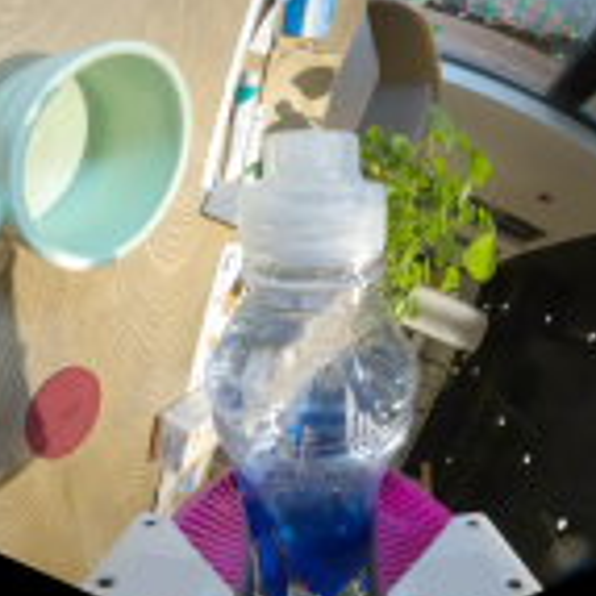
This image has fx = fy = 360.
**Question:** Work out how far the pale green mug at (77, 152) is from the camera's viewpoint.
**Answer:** 17.3 centimetres

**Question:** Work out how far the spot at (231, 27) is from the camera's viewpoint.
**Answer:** 24.3 centimetres

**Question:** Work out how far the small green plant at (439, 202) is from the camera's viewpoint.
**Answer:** 39.7 centimetres

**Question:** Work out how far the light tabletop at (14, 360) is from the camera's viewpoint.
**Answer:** 18.3 centimetres

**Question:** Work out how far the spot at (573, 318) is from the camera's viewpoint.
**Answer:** 300.4 centimetres

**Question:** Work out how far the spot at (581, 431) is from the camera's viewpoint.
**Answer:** 230.7 centimetres

